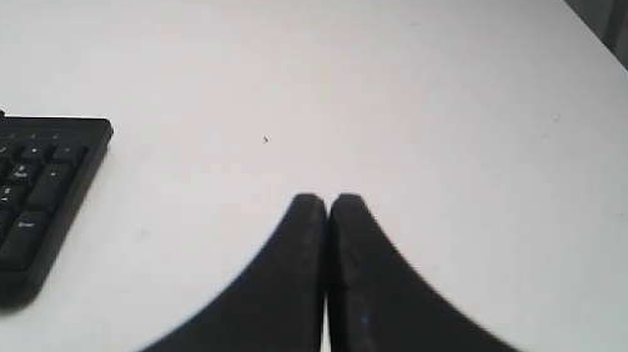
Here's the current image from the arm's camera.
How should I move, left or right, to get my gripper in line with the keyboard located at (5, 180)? left
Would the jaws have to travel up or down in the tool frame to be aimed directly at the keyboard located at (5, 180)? down
